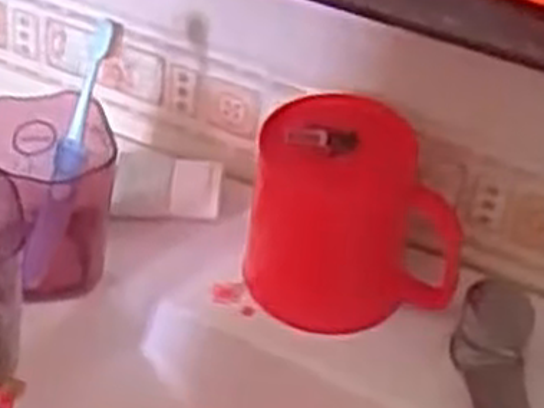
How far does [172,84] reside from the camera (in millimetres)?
738

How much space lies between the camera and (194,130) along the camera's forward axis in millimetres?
751

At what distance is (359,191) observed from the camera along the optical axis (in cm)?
60.1

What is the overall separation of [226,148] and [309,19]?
0.428 ft

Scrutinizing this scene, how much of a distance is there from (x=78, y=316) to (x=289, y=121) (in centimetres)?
17.4

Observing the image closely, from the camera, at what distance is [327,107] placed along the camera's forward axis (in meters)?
0.664

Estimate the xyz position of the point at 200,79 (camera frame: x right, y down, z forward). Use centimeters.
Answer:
(-4.6, -8.0, 72.3)

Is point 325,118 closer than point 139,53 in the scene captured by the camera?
Yes

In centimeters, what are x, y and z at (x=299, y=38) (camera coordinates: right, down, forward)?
(1.5, -9.7, 66.6)

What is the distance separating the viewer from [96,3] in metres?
0.723

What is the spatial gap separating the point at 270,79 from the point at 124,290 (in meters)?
0.158

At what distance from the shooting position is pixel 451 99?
25.56 inches

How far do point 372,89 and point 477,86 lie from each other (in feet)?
0.223

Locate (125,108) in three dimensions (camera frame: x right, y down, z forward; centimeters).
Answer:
(-10.0, -6.5, 76.6)

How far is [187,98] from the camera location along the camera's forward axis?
0.741 meters

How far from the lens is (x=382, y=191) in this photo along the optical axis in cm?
60.6

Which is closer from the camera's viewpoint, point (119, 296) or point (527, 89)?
point (527, 89)

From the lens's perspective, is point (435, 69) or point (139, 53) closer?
point (435, 69)

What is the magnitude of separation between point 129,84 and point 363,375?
250 mm

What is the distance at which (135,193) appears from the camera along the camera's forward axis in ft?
2.344

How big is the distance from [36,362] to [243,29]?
0.235m
